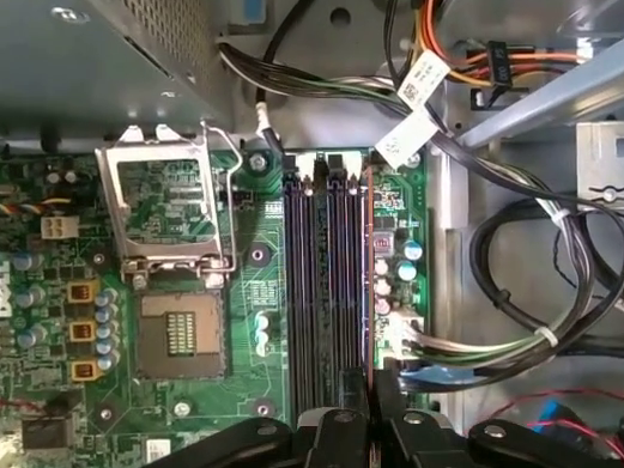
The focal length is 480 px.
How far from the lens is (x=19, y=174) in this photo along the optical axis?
0.225 m

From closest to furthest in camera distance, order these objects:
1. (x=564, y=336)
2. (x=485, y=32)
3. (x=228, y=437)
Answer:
(x=228, y=437) < (x=564, y=336) < (x=485, y=32)

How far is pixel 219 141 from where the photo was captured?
216 mm

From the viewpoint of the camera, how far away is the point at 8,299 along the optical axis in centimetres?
22.8

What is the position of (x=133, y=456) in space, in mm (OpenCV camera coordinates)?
(-86, 107, 230)

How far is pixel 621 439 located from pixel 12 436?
0.947 feet

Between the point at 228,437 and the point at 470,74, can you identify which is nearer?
the point at 228,437

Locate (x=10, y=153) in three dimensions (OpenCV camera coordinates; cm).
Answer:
(-14.1, -3.7, 22.7)

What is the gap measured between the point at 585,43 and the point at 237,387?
0.753 ft

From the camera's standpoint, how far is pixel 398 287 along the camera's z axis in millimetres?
218

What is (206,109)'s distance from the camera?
183mm

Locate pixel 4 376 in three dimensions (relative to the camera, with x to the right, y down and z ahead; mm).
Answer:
(-146, 68, 230)

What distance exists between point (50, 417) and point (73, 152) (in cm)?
12.6

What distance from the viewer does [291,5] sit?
0.751 feet

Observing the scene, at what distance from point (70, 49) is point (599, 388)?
264 millimetres

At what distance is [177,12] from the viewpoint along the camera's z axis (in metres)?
0.148

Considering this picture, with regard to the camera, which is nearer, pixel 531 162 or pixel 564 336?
pixel 564 336

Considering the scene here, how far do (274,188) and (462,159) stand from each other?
86 mm

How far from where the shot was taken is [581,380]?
0.232 metres

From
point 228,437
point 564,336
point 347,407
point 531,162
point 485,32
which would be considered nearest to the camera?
point 228,437

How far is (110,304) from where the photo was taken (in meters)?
0.226

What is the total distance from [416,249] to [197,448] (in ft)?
0.467

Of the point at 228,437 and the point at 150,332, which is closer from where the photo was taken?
the point at 228,437
